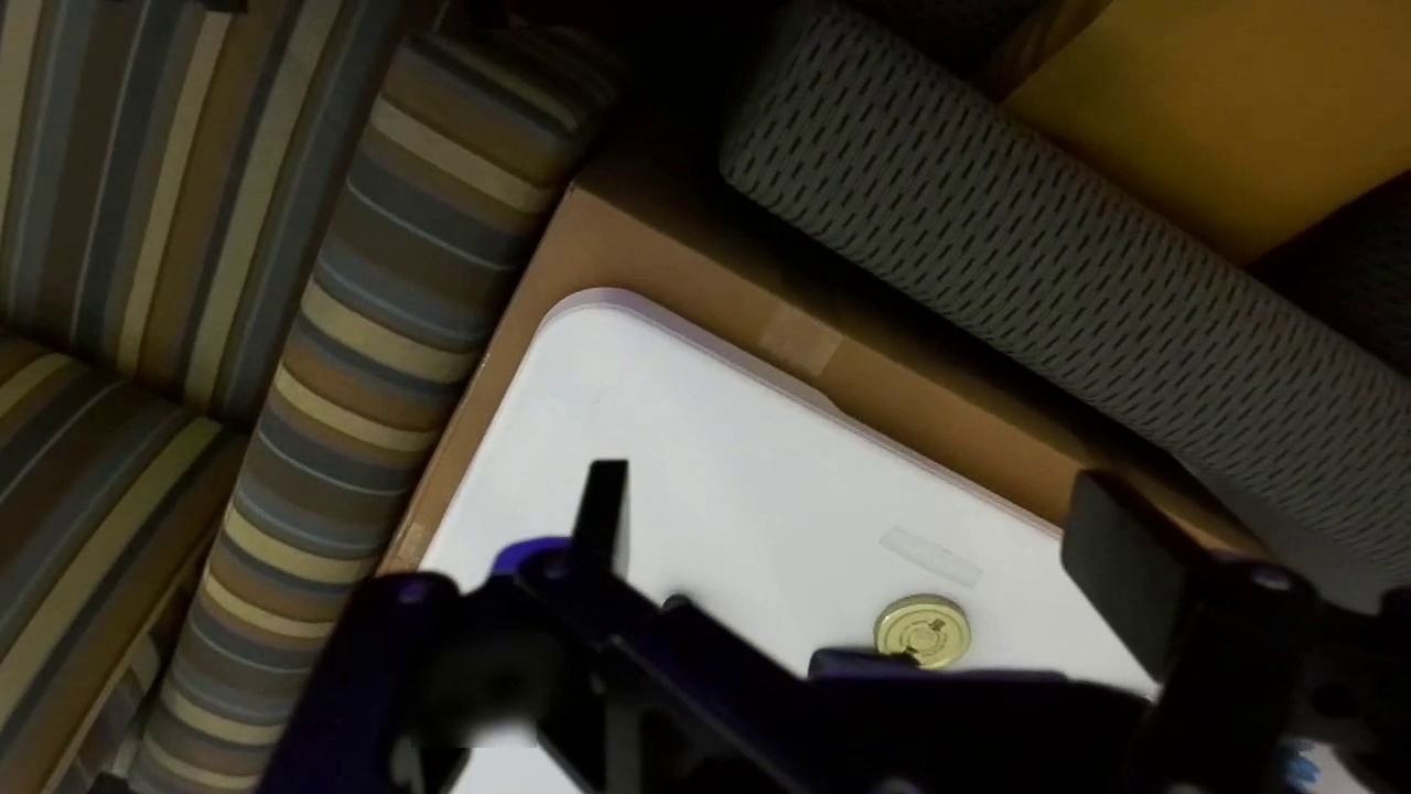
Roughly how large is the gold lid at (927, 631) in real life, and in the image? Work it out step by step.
Real span ≈ 6.8 cm
Opposite edges: (882, 613), (967, 647)
Apparent span = √((967 - 882)² + (647 - 613)²) = 92 px
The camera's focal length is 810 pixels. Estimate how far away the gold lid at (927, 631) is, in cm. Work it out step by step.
Distance from the camera = focal length · real span / apparent span = 810 · 6.8 / 92 = 59.9 cm
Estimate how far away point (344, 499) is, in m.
0.62
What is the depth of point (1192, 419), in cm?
57.6
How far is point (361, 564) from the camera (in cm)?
65.4
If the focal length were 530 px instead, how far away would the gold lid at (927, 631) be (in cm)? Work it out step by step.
Distance from the camera = focal length · real span / apparent span = 530 · 6.8 / 92 = 39.2 cm
